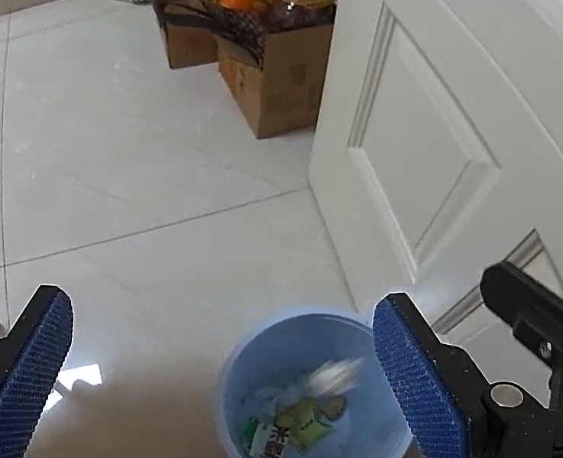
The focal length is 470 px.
Give me the range from the camera to the pale tiled floor seen at [142, 187]. (in cm)

Roughly 104.8 cm.

Please identify which of pixel [208, 18] and the white door seen at [562, 21] is nearest the camera.

The white door seen at [562, 21], by the look of it.

i need the depth for pixel [12, 118]
(in cm)

Estimated at 111.5 cm.

